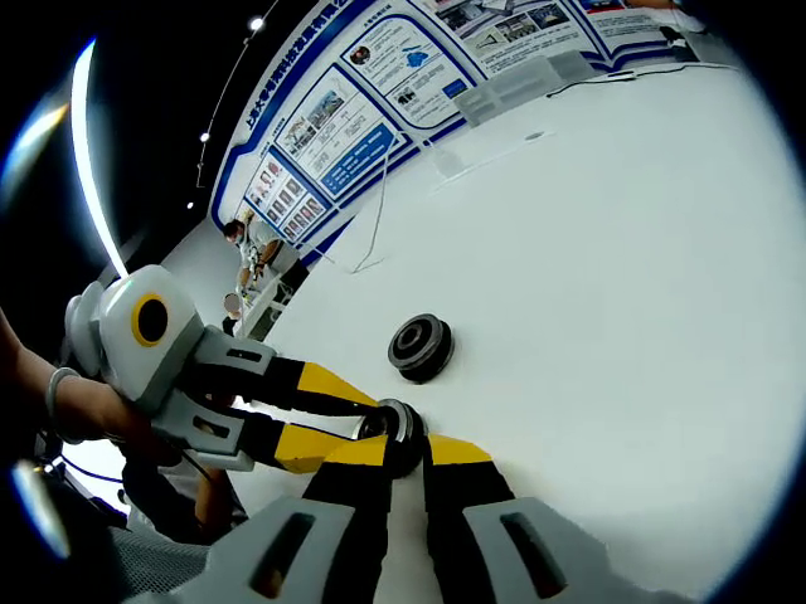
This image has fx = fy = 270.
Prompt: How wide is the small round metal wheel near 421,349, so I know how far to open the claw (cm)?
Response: Around 4.1 cm, I'd say.

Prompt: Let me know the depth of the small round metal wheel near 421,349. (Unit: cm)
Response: Roughly 15.8 cm.

